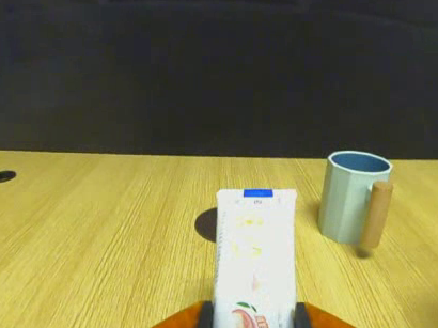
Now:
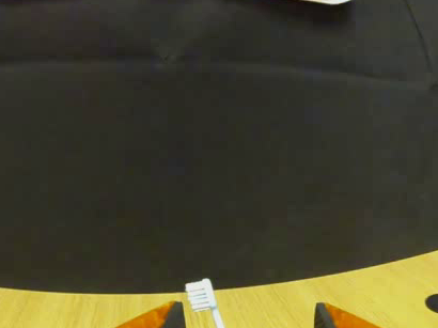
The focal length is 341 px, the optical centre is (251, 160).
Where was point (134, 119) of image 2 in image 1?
[282, 37]
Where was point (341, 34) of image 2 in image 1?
[398, 0]
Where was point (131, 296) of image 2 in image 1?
[256, 159]
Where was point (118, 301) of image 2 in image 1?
[249, 157]
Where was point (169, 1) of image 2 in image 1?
out of view
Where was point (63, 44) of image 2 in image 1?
out of view
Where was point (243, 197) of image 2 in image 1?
[338, 90]
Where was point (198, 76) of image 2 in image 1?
[319, 17]
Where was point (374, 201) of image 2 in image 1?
[418, 106]
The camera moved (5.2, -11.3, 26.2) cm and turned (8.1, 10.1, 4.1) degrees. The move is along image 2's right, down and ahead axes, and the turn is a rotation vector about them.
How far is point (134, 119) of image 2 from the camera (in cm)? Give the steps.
Match in image 1: (282, 37)
Lens distortion: too large to triangulate
Depth by eye ≈ 31.4 cm
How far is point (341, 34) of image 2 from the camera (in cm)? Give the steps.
Match in image 1: (398, 0)
Lens distortion: too large to triangulate
Depth by eye ≈ 33.8 cm
